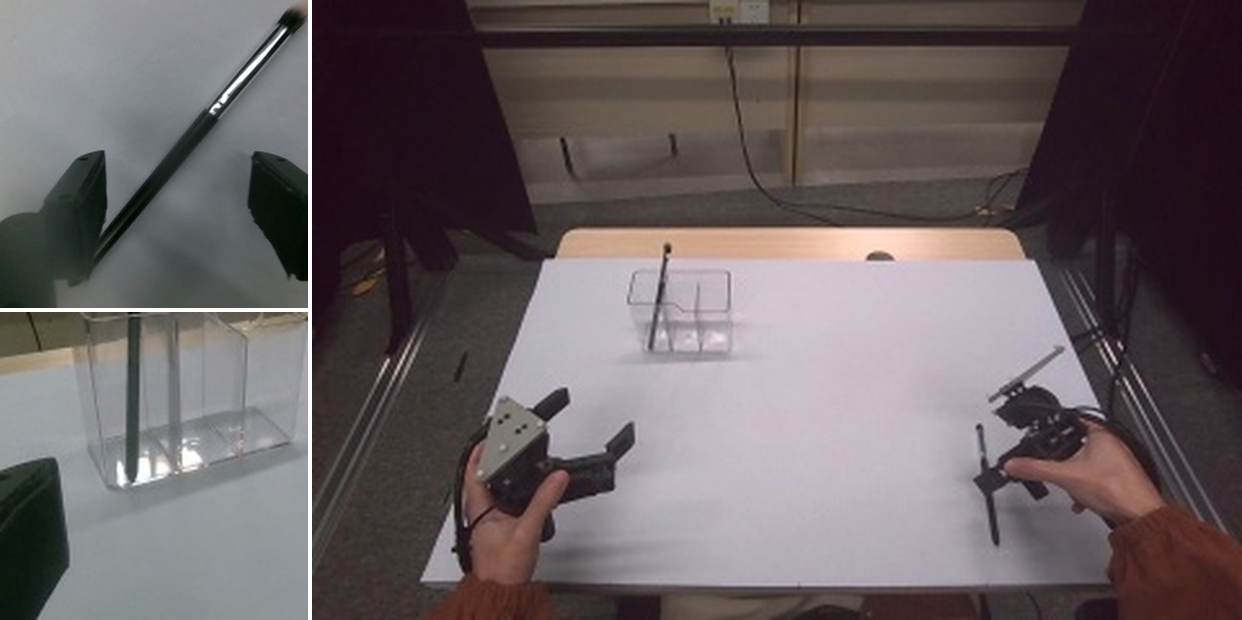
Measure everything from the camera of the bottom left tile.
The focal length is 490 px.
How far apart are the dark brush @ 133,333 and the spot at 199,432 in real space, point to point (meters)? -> 0.073
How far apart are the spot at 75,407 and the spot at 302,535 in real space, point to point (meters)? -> 0.200
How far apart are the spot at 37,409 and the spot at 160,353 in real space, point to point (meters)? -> 0.154
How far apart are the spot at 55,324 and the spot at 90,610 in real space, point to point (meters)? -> 1.404
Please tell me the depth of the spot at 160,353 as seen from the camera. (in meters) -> 0.248
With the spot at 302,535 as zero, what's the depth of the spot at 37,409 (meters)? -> 0.127
